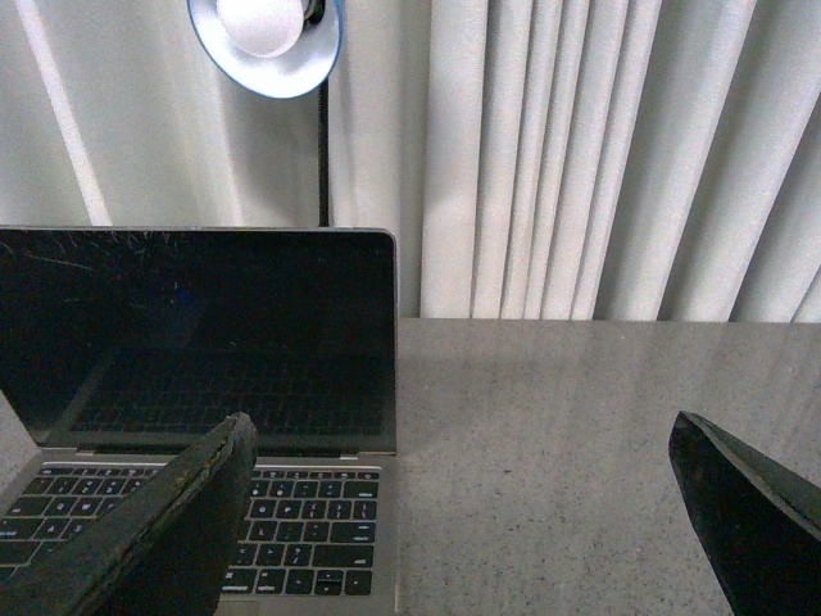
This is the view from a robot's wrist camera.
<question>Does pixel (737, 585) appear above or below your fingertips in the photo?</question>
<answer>below</answer>
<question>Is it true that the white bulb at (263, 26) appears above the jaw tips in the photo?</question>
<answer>yes</answer>
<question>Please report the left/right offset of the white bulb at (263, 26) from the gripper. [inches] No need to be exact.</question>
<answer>left: 4</answer>
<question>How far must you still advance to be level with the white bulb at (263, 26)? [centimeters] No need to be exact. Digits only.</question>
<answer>33</answer>
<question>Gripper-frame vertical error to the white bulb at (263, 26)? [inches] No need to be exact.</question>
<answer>up: 3</answer>
